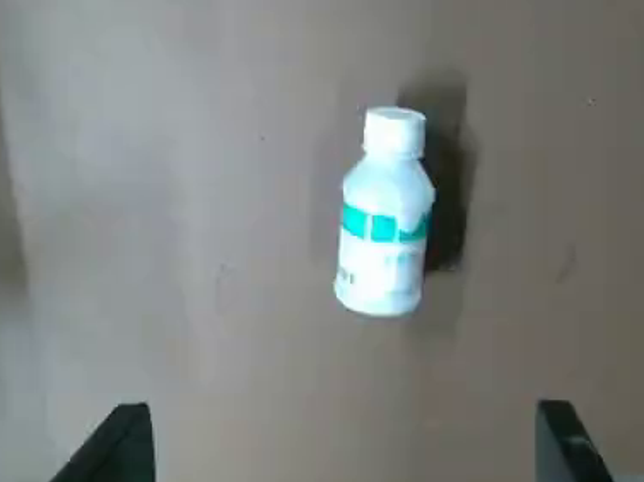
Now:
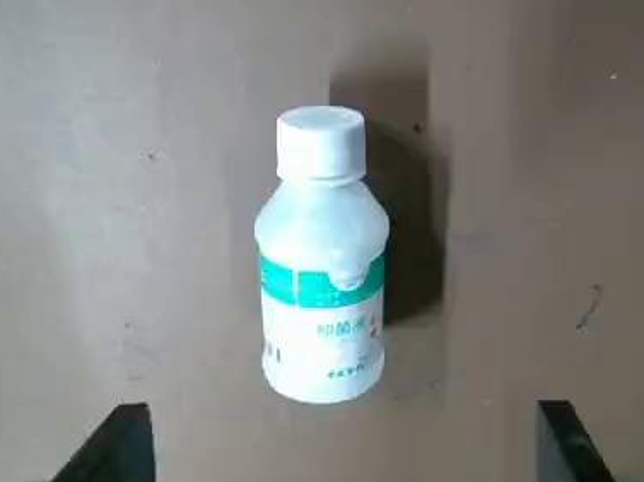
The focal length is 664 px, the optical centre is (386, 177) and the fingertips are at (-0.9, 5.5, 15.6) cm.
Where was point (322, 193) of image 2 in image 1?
[395, 163]
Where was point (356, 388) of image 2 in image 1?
[403, 306]
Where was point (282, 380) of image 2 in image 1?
[349, 297]
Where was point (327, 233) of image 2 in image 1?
[396, 190]
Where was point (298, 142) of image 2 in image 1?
[383, 126]
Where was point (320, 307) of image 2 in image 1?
[386, 242]
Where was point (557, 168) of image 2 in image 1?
[552, 163]
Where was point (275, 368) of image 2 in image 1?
[345, 287]
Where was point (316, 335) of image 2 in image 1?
[382, 262]
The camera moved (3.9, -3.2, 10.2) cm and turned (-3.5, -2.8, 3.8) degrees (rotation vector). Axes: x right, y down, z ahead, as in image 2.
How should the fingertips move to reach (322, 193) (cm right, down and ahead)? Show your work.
In image 1: (395, 163)
Lens distortion: small
Corrected for the turn = (395, 163) rotated by (3.5, 2.8, -3.8) degrees = (425, 121)
Disparity in x = 425 - 322 = 103 px
Pixels from centre = 425 - 386 = 39 px
Depth = (focal length * move right - pixels from centre * move ahead) / disparity = (664 * 3.9 - 39 * 10.2) / 103 = (2589.6 - 397.8) / 103 = 2191.8 / 103 = 21.3 cm
Right of the camera = (x - centre x) * depth / focal length = (322 - 386) * 21.3 / 664 = -2.1 cm
Down from the camera = (y - centre y) * depth / focal length = (193 - 177) * 21.3 / 664 = 0.5 cm
Offset = (right, down, depth) - fingertips = (-2.1, 0.5, 21.3) - (-0.9, 5.5, 15.6) = (-1.2, -5.0, 5.7) cm
Is that point where the fingertips would close? no
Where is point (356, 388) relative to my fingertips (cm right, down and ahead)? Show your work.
In image 1: (403, 306)
Lens distortion: small
Corrected for the turn = (403, 306) rotated by (3.5, 2.8, -3.8) degrees = (442, 262)
Disparity in y = 262 - 388 = -126 px
Pixels from centre = 262 - 177 = 85 px
Depth = (focal length * move down - pixels from centre * move ahead) / disparity = (664 * (-3.2) - 85 * 10.2) / (-126) = (-2124.8 - 867) / (-126) = -2991.8 / (-126) = 23.7 cm
Right of the camera = (x - centre x) * depth / focal length = (356 - 386) * 23.7 / 664 = -1.1 cm
Down from the camera = (y - centre y) * depth / focal length = (388 - 177) * 23.7 / 664 = 7.5 cm
Offset = (right, down, depth) - fingertips = (-1.1, 7.5, 23.7) - (-0.9, 5.5, 15.6) = (-0.2, 2.0, 8.1) cm
Is that point where the fingertips would close? no
